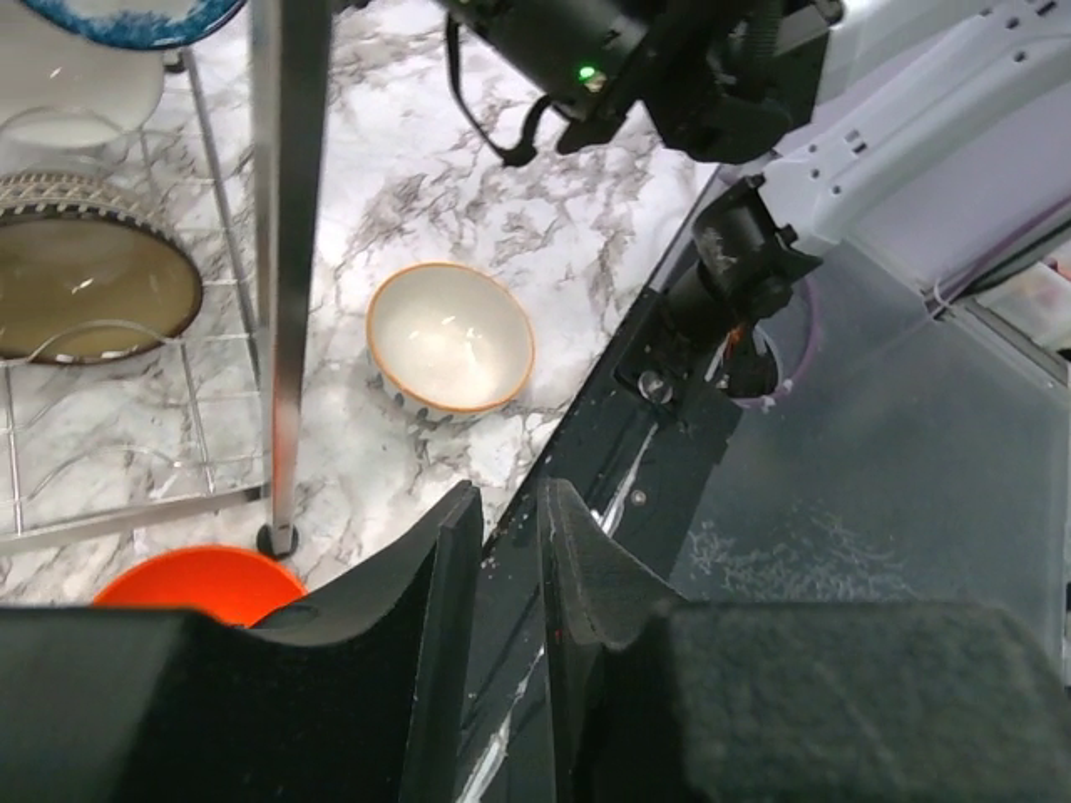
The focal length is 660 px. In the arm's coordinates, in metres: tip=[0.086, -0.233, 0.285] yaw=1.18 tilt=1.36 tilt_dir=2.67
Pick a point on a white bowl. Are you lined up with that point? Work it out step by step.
White bowl: pixel (452, 343)
Going straight down, the gripper lands at: (357, 645)
Error right in the picture ~ 0.042 m
Error up in the picture ~ 0.208 m
Picture right, in the arm's axes = (cos(yaw), sin(yaw)) = (cos(1.18), sin(1.18)) = (0.381, 0.925)
Picture up, in the arm's axes = (-sin(yaw), cos(yaw)) = (-0.925, 0.381)
Move = error right * picture right + error up * picture up = 0.042 * (0.381, 0.925) + 0.208 * (-0.925, 0.381) = (-0.176, 0.118) m
New position = tip + move = (0.086, -0.233) + (-0.176, 0.118) = (-0.090, -0.115) m
Distance to move = sqrt((-0.176)**2 + 0.118**2) = 0.212 m
Lined up (within 0.02 m)? 0.212 >= 0.02, so no
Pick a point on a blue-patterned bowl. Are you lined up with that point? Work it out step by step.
Blue-patterned bowl: pixel (121, 32)
Going straight down, the gripper lands at: (357, 645)
Error right in the picture ~ -0.146 m
Error up in the picture ~ 0.219 m
Picture right, in the arm's axes = (cos(yaw), sin(yaw)) = (cos(1.18), sin(1.18)) = (0.381, 0.925)
Picture up, in the arm's axes = (-sin(yaw), cos(yaw)) = (-0.925, 0.381)
Move = error right * picture right + error up * picture up = -0.146 * (0.381, 0.925) + 0.219 * (-0.925, 0.381) = (-0.258, -0.052) m
New position = tip + move = (0.086, -0.233) + (-0.258, -0.052) = (-0.172, -0.285) m
Distance to move = sqrt((-0.258)**2 + (-0.052)**2) = 0.263 m
Lined up (within 0.02 m)? 0.263 >= 0.02, so no
